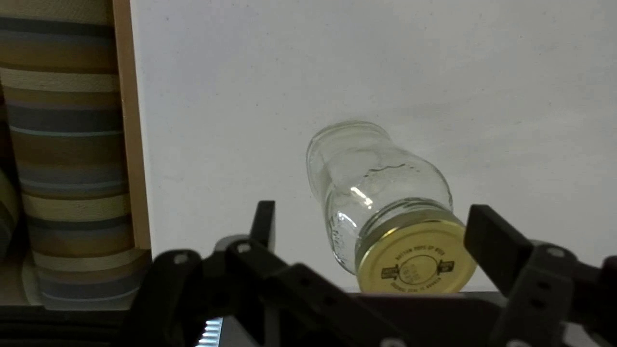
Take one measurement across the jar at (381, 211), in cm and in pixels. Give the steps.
Physical span ≈ 7.9 cm
Edges: (326, 231), (448, 189)
Span in the image = √((448 − 326)² + (231 − 189)²) = 129 px
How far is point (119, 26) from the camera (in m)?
0.31
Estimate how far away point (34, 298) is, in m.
0.44
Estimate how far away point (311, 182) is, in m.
0.33
